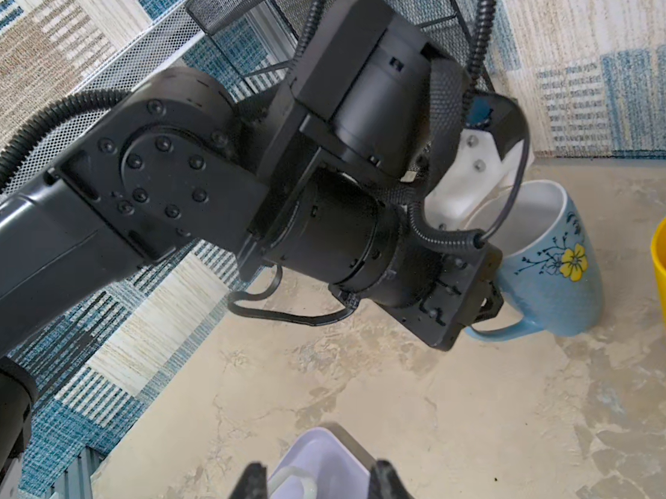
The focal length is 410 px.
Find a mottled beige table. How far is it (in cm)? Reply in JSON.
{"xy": [497, 432], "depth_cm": 34.7}
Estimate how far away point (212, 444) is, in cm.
54.9
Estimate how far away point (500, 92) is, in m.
0.530
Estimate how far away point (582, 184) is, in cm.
46.1
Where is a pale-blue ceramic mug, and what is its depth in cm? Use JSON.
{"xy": [555, 276], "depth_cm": 28.8}
